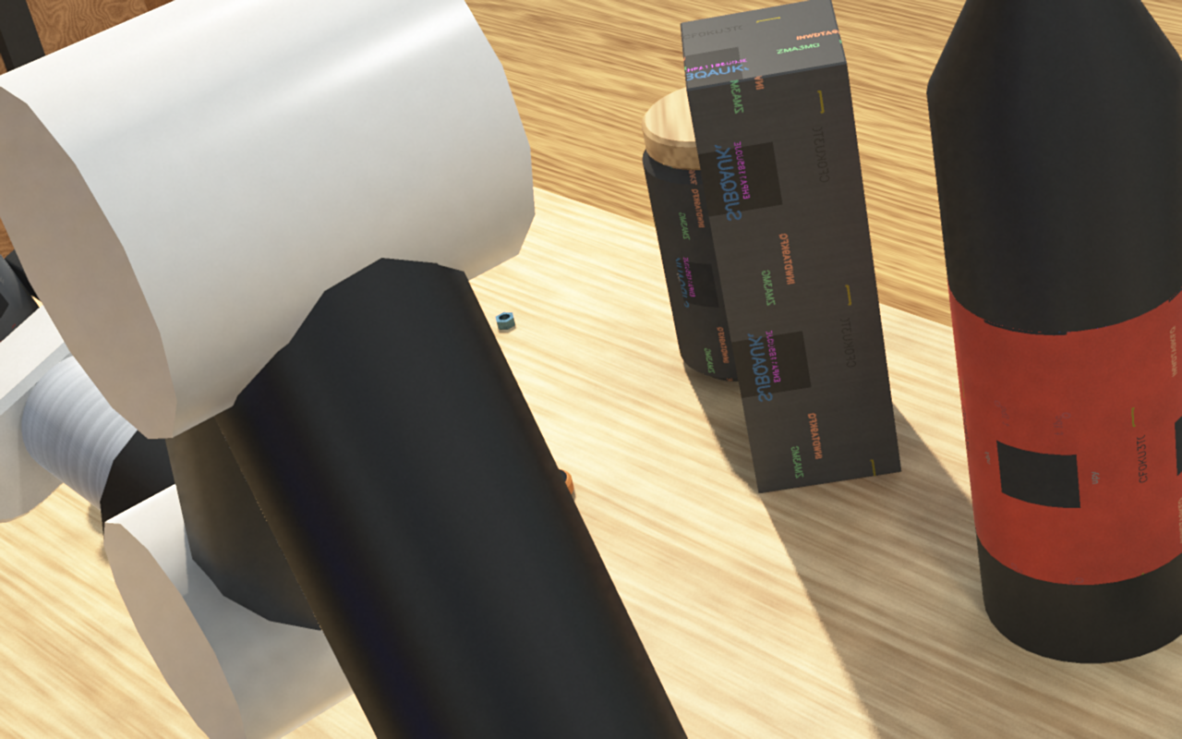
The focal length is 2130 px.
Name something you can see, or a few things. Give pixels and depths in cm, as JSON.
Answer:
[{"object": "nut", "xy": [505, 321], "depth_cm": 112.4}]

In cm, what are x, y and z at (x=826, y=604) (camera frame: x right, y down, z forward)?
(9.9, 9.8, 89.1)

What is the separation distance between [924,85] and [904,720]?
2.116 metres

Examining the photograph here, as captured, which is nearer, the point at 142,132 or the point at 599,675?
the point at 142,132

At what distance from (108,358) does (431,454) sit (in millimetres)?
80

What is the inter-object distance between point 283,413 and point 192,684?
253mm

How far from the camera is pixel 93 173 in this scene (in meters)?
0.446

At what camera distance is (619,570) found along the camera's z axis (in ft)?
3.073

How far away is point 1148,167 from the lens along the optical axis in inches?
28.39

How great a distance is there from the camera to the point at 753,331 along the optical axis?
917mm

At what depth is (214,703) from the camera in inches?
27.32

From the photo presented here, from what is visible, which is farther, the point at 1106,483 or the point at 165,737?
the point at 165,737

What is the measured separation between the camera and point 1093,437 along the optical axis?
0.773m

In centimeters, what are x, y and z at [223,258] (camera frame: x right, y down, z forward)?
(-7.9, -2.4, 45.7)

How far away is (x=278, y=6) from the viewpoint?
0.478 metres

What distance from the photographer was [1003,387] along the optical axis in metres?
0.776

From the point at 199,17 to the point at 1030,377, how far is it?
15.26 inches
